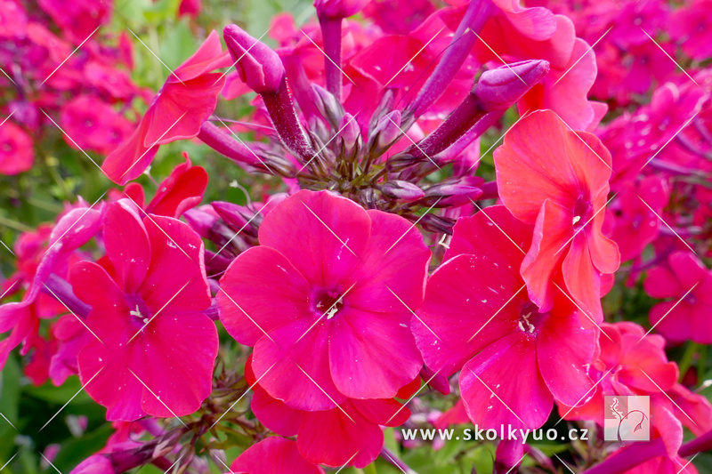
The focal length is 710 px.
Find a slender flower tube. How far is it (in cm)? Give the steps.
Position in the image: (269, 87)
Edge pixels: (233, 25), (308, 160)
Span in pixels = √((308 − 233)² + (160 − 25)²) = 154 px
Real span ≈ 2.4 cm
Distance from the camera = focal length × real span / span in pixels = 710 × 2.4 / 154 = 11.1 cm
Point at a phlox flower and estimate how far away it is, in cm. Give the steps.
Position in the image: (501, 328)
Edge pixels: (455, 225), (542, 422)
Span in pixels = √((542 − 455)² + (422 − 225)²) = 215 px
Real span ≈ 3.2 cm
Distance from the camera = focal length × real span / span in pixels = 710 × 3.2 / 215 = 10.6 cm
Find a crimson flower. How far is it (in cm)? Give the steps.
Position in the image: (146, 317)
Edge pixels: (130, 201), (151, 414)
Span in pixels = √((151 − 130)² + (414 − 201)²) = 214 px
Real span ≈ 3.3 cm
Distance from the camera = focal length × real span / span in pixels = 710 × 3.3 / 214 = 10.9 cm
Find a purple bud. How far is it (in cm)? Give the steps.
Position in the image: (509, 83)
Edge pixels: (479, 98), (548, 63)
Span in pixels = √((548 − 479)² + (98 − 63)²) = 77 px
Real span ≈ 1.2 cm
Distance from the camera = focal length × real span / span in pixels = 710 × 1.2 / 77 = 11.1 cm
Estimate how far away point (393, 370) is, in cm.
10.2
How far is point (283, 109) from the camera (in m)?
0.116
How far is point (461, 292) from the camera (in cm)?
10.4
